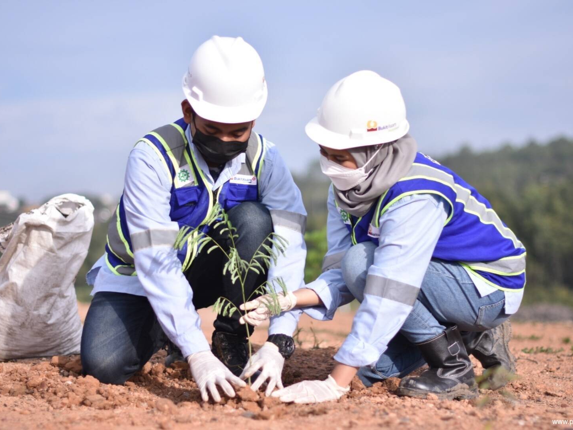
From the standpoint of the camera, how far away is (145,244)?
3.11 metres

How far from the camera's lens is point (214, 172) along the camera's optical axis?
11.5ft

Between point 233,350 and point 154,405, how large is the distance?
0.76 meters

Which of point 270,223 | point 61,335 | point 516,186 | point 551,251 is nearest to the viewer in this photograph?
point 270,223

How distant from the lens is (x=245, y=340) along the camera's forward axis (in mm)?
3721

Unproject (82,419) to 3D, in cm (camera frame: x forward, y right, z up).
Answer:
(265, -87, -87)

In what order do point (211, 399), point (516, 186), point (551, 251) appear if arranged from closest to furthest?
1. point (211, 399)
2. point (551, 251)
3. point (516, 186)

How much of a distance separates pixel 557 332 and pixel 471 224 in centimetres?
612

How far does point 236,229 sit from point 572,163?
8071 cm

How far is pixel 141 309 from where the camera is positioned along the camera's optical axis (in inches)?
144

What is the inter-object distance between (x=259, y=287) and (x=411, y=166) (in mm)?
1026

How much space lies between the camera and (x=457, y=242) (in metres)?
3.13

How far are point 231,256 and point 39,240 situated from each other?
1481 mm

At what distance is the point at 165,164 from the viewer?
3.30 metres

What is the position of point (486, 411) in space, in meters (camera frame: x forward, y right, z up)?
(2.64, 0.85, -0.84)

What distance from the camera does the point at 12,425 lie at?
257 centimetres

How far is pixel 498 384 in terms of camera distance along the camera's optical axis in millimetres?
3370

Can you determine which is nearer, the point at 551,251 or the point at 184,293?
the point at 184,293

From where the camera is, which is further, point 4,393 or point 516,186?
point 516,186

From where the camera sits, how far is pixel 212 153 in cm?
329

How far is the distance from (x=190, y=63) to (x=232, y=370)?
67.8 inches

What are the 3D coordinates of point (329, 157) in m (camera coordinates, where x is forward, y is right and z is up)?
(3.10, 0.22, 0.29)
